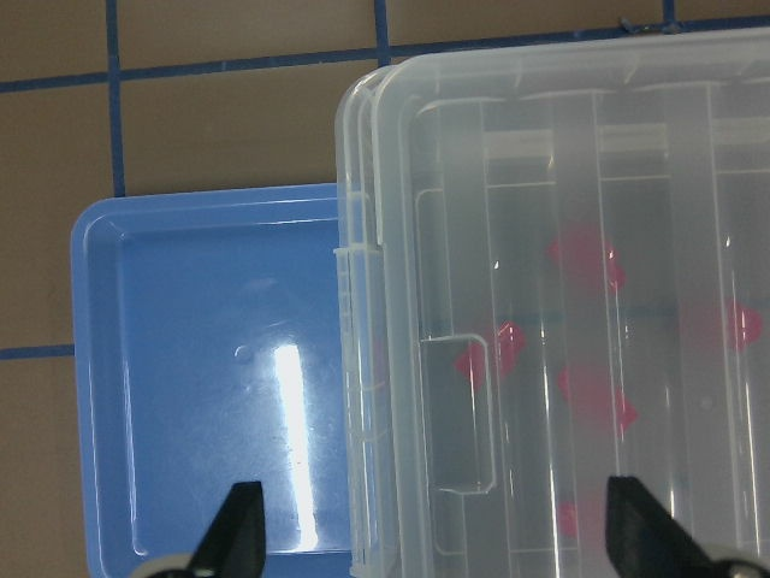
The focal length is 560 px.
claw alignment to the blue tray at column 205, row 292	left by 17 cm / up by 2 cm
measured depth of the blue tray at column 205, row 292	48 cm
